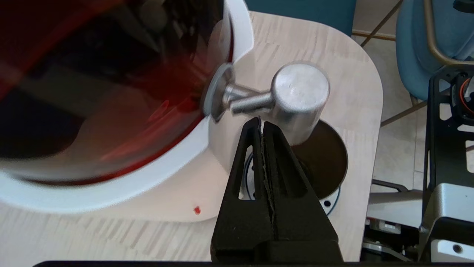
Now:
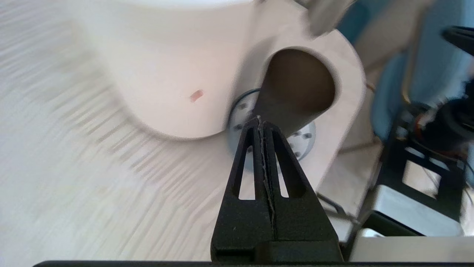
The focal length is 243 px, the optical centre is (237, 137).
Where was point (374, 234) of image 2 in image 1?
[453, 245]
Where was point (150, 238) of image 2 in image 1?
out of view
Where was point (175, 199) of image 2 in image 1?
out of view
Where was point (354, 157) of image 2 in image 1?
[399, 121]
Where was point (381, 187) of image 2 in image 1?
[442, 186]
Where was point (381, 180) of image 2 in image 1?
[439, 178]
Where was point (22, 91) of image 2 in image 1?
[55, 221]
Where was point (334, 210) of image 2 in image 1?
[396, 191]
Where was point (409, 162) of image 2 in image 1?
[469, 143]
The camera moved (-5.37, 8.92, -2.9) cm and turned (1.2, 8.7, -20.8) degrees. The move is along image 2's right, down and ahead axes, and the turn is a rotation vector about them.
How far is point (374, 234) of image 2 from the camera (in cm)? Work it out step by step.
Same point in image 1: (453, 245)
Lens distortion: small
Corrected for the turn = (453, 245) rotated by (-1.2, -8.7, 20.8) degrees = (351, 298)
Parallax in y = 298 - 234 = 64 px
Pixels from centre = 298 - 137 = 161 px
Depth = (focal length * move down - pixels from centre * move ahead) / parallax = (243 * 8.92 - 161 * (-2.9)) / 64 = (2167.56 - (-466.9)) / 64 = 2634.46 / 64 = 41.2 cm
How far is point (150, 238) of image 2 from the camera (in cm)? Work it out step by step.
Same point in image 1: out of view, so can't triangulate
Estimated depth ~ 31.3 cm
